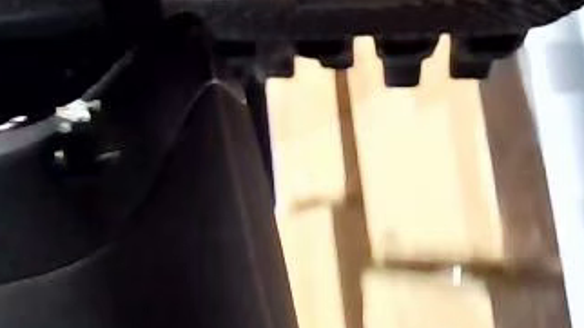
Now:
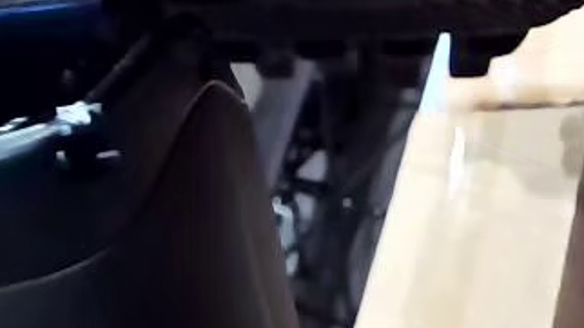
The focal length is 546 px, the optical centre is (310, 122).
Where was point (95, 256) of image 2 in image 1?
on the gripper
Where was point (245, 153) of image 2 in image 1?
on the gripper
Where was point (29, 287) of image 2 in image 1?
on the gripper
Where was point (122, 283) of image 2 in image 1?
on the gripper
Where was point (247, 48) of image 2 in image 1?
on the gripper
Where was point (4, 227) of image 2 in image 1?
on the gripper
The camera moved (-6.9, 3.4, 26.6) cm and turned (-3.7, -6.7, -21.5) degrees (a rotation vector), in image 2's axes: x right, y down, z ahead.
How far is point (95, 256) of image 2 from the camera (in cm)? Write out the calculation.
Match in image 1: it moves with the camera, so can't triangulate
Estimated depth ≈ 5.2 cm
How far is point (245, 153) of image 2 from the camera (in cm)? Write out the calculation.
Match in image 1: it moves with the camera, so can't triangulate
Estimated depth ≈ 7.2 cm
